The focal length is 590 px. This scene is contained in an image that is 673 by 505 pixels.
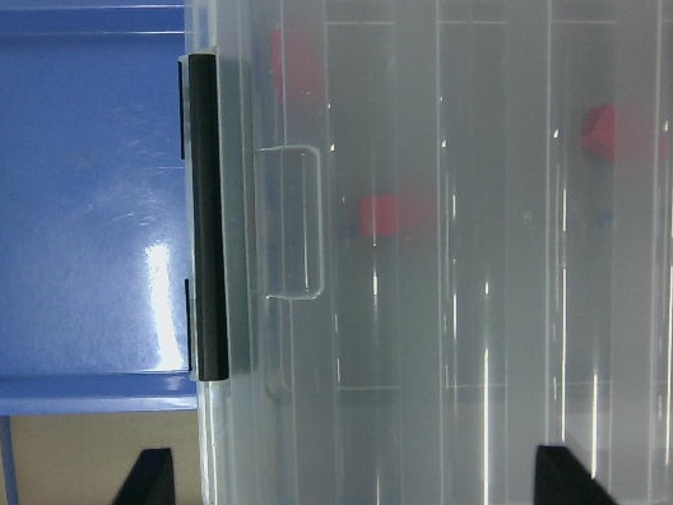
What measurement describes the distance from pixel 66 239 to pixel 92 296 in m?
0.052

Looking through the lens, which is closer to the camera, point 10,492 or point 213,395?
point 213,395

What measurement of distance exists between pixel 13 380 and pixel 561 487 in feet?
1.594

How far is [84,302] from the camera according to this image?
489 mm

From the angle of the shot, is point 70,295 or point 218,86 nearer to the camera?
point 218,86

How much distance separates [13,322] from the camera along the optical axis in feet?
1.598

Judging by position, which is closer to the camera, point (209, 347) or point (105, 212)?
point (209, 347)

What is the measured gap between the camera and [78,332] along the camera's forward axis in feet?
1.613

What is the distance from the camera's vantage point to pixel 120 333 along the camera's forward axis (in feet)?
1.622

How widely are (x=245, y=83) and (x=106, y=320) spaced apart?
27.1 cm

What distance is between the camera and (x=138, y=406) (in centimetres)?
48.4

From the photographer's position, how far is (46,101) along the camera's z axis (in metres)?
0.470

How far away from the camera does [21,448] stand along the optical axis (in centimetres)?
50.0

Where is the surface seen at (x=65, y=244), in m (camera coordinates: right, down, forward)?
(-0.225, -0.007, 0.483)

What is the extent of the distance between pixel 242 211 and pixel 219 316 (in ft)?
0.197

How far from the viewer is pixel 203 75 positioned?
30.8cm

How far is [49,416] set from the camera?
49.8cm

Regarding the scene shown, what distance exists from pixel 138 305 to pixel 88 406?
9.1 cm

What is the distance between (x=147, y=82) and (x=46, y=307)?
20.6 cm

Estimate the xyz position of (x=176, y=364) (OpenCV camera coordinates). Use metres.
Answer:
(-0.136, 0.095, 0.501)

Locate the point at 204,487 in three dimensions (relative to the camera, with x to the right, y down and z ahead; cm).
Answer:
(-7.6, 13.5, 34.0)
